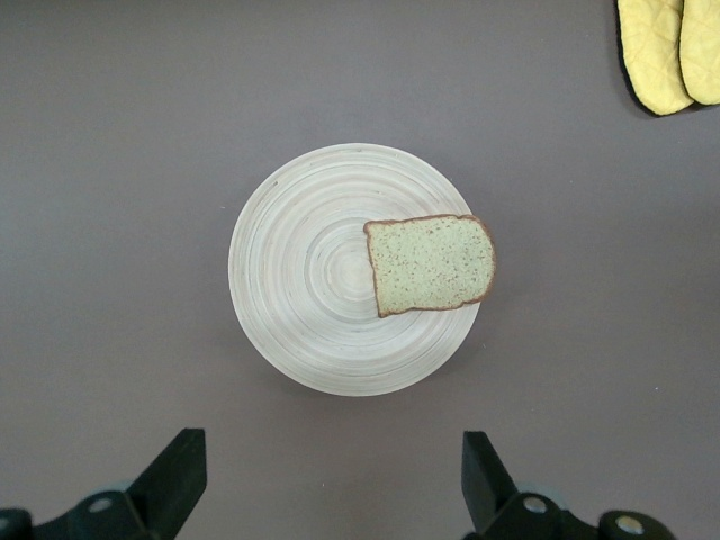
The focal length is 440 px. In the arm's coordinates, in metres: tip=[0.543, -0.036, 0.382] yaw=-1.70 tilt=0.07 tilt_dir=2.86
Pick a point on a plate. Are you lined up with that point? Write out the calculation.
Plate: pixel (298, 263)
Spot straight below the gripper: (358, 275)
Offset right in the picture: about -0.073 m
Offset up in the picture: about 0.018 m
Picture right, in the arm's axes = (cos(yaw), sin(yaw)) = (cos(-1.70), sin(-1.70)) = (-0.129, -0.992)
Picture up, in the arm's axes = (-sin(yaw), cos(yaw)) = (0.992, -0.129)
Move = offset right * picture right + offset up * picture up = -0.073 * (-0.129, -0.992) + 0.018 * (0.992, -0.129) = (0.027, 0.070) m
Goal = tip + move = (0.543, -0.036) + (0.027, 0.070) = (0.570, 0.034) m
Distance to move = sqrt(0.027^2 + 0.070^2) = 0.075 m
Lined up (within 0.02 m)? 0.075 >= 0.02, so no
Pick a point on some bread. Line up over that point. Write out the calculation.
Bread: pixel (433, 261)
Spot straight below the gripper: (358, 275)
Offset right in the picture: about 0.087 m
Offset up in the picture: about 0.021 m
Picture right, in the arm's axes = (cos(yaw), sin(yaw)) = (cos(-1.70), sin(-1.70)) = (-0.129, -0.992)
Picture up, in the arm's axes = (-sin(yaw), cos(yaw)) = (0.992, -0.129)
Move = offset right * picture right + offset up * picture up = 0.087 * (-0.129, -0.992) + 0.021 * (0.992, -0.129) = (0.010, -0.089) m
Goal = tip + move = (0.543, -0.036) + (0.010, -0.089) = (0.553, -0.125) m
Distance to move = sqrt(0.010^2 + (-0.089)^2) = 0.090 m
Lined up to begin with (within 0.02 m)? 0.090 >= 0.02, so no
